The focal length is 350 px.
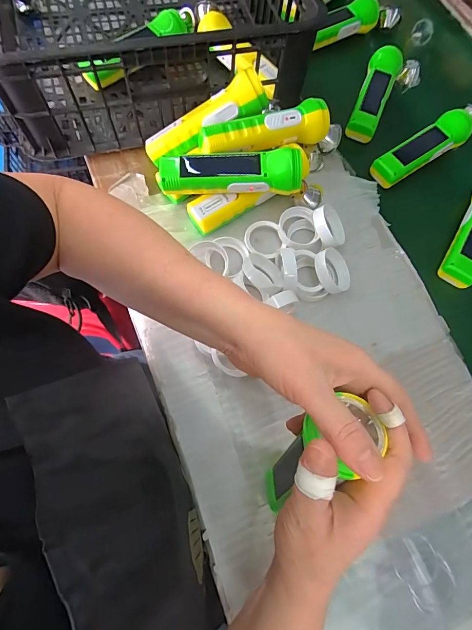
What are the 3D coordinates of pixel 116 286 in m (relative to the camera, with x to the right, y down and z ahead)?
(-0.093, -0.022, 0.272)

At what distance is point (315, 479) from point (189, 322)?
0.132 m

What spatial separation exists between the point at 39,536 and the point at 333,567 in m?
0.170

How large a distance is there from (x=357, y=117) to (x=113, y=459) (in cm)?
49.9

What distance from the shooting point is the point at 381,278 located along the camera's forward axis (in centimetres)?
41.2

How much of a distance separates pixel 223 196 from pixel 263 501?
0.331m

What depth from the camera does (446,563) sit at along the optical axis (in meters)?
0.324

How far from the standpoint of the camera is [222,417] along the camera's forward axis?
0.362 meters

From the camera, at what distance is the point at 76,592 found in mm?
153

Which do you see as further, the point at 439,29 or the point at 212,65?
the point at 439,29

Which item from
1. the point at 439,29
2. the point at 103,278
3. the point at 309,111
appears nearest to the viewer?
the point at 103,278

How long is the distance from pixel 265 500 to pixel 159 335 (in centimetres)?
19.9

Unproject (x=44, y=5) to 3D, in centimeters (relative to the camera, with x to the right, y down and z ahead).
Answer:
(-28.5, -46.0, 50.8)

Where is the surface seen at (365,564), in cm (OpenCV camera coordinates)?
(12.1, 23.3, 32.8)

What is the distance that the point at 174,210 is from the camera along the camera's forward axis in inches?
17.39

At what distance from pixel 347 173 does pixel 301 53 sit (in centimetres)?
15.1

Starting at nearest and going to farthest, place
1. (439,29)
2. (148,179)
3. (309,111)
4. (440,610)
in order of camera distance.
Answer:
(440,610) → (309,111) → (148,179) → (439,29)

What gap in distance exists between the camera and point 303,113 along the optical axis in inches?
15.51

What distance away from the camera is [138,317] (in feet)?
1.277

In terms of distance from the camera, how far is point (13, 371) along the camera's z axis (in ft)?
0.632

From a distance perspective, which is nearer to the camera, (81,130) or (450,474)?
(450,474)

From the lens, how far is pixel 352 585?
1.052ft

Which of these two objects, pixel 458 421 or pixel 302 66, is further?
pixel 302 66
